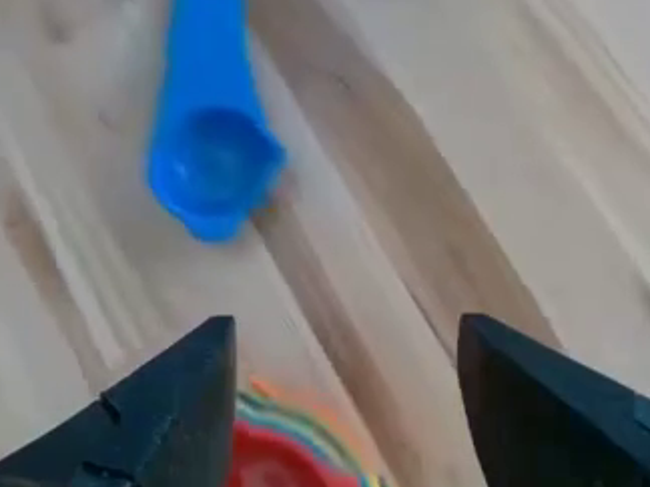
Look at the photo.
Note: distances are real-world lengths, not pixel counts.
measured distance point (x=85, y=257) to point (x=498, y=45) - 8.4 inches
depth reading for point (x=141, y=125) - 11.9 inches
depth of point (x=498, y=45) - 11.7 inches
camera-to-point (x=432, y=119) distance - 11.6 inches
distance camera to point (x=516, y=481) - 3.4 inches
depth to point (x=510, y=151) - 11.4 inches
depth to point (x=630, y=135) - 11.3 inches
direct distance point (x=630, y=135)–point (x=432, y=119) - 3.4 inches
